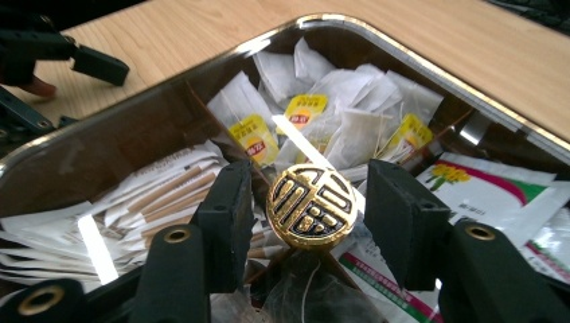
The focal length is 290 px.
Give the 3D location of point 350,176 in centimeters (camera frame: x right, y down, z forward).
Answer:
(3.3, 0.8, 14.8)

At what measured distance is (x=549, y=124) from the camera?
0.231 meters

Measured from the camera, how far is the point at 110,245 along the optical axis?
14.0cm

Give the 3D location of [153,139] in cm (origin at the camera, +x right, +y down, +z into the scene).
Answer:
(-8.7, -1.5, 19.5)

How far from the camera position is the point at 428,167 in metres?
0.177

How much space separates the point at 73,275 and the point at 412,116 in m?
0.200

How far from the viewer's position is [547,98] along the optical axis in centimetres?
24.6

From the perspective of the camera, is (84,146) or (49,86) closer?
(84,146)

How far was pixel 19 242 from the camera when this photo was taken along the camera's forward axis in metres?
0.139

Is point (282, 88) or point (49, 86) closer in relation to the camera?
point (282, 88)

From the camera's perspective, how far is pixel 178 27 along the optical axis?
1.062 feet

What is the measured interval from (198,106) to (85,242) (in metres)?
0.096

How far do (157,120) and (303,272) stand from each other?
134 millimetres

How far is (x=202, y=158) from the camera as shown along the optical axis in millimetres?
174

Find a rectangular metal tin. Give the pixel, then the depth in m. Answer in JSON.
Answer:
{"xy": [405, 61], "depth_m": 0.188}

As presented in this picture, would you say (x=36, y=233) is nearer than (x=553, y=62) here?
Yes

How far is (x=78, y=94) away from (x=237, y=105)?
17.9 centimetres

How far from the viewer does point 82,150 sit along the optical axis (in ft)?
0.561
